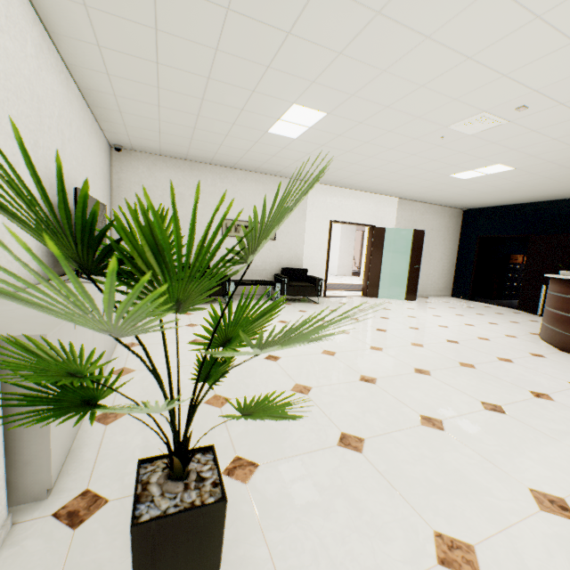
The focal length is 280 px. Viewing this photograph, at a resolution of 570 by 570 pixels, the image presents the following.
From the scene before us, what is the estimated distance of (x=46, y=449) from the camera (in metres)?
1.32

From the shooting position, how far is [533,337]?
201 inches

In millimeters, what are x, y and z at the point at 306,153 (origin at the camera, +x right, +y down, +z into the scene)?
(399, -2400, 5207)

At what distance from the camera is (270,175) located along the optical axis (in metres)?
6.92

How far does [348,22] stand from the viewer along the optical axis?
219 cm

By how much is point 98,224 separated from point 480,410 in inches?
173

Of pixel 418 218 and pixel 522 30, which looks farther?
pixel 418 218

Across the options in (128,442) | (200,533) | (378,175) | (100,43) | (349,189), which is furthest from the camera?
(349,189)

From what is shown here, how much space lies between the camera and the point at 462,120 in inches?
141

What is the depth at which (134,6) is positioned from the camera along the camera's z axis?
2184mm

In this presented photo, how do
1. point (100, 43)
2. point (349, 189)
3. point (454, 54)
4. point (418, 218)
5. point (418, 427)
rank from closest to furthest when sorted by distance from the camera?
point (418, 427) < point (454, 54) < point (100, 43) < point (349, 189) < point (418, 218)

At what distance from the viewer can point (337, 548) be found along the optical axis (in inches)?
47.8

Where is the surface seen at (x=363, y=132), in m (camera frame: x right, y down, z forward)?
(1.14, -2.21, 4.13)

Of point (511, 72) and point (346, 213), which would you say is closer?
point (511, 72)

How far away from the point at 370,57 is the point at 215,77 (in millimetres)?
1602

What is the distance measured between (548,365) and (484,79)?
137 inches

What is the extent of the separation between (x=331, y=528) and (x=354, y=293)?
8.16 m

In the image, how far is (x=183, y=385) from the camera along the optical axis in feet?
8.21

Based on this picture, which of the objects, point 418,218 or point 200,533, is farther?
point 418,218

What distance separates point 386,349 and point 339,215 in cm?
486

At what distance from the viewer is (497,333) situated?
17.0ft

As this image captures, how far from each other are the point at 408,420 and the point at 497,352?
2.80 meters

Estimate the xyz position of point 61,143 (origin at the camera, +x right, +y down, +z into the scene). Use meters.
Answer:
(-2.31, -1.46, 2.95)
